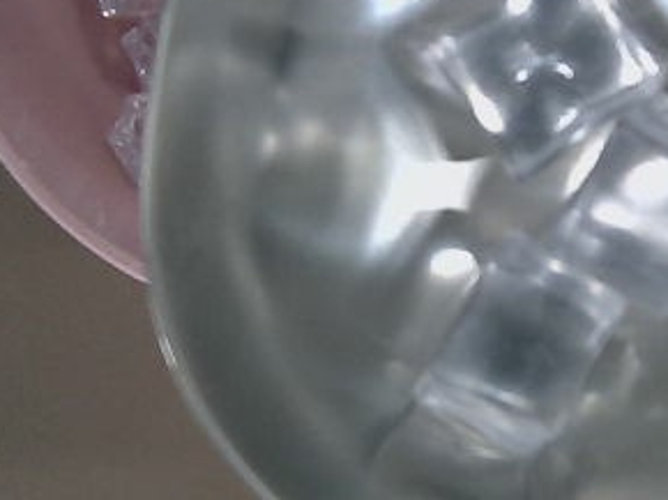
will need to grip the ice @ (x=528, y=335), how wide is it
about 0.020 meters
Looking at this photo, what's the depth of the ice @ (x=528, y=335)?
about 0.148 meters
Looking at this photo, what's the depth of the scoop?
about 0.156 meters
